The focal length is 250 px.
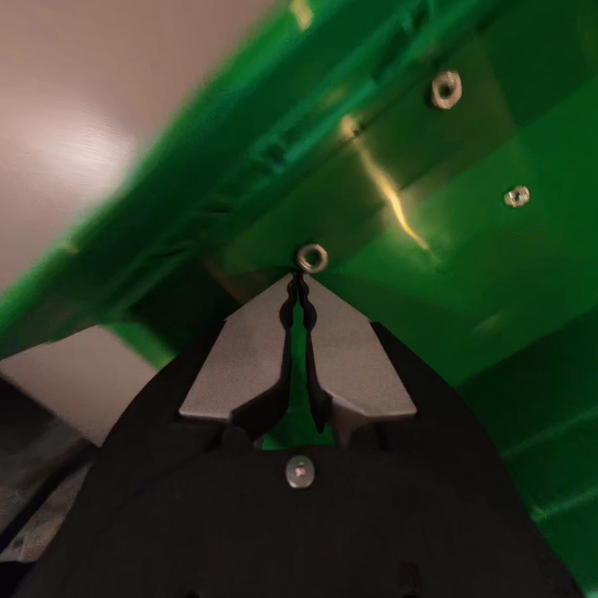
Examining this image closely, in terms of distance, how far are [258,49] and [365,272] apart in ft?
0.412

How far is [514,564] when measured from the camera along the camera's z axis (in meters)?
0.039

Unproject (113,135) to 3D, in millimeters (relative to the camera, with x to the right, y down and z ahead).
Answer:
(-98, -87, 133)

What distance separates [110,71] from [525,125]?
0.212 m

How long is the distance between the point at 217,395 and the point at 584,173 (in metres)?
0.215

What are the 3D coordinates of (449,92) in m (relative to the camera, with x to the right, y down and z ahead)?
(0.075, -0.103, 0.125)

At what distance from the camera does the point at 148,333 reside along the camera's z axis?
115 mm

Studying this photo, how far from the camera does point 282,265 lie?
0.153 meters

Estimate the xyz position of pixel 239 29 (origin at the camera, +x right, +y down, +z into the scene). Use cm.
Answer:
(-2.8, -12.8, 11.9)

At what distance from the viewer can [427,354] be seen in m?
0.173

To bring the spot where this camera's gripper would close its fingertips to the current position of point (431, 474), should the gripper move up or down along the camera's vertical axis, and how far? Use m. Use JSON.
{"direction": "down", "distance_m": 0.049}

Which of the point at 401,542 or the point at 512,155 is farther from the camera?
the point at 512,155

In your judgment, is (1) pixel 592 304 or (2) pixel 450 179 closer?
(2) pixel 450 179

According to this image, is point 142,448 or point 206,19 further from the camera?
point 206,19

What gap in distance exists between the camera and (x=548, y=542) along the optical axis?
0.372 feet

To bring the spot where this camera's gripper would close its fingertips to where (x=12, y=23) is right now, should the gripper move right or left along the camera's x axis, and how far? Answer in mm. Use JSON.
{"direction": "left", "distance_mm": 133}

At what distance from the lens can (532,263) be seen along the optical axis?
0.154 m

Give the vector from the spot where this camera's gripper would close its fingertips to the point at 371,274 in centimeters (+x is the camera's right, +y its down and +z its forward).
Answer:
(4.5, -0.1, 0.3)

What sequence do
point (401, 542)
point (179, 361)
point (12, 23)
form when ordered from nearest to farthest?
point (401, 542) < point (179, 361) < point (12, 23)

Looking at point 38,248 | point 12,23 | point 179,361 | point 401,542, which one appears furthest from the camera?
point 38,248

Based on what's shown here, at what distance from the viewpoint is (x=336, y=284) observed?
0.157 meters

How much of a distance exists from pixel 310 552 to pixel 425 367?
5.6cm

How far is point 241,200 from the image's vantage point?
0.093 m

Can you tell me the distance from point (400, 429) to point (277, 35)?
0.082 metres

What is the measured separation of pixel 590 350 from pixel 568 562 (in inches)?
4.31

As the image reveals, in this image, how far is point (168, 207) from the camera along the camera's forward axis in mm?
61

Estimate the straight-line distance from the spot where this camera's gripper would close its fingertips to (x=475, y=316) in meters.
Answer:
0.120
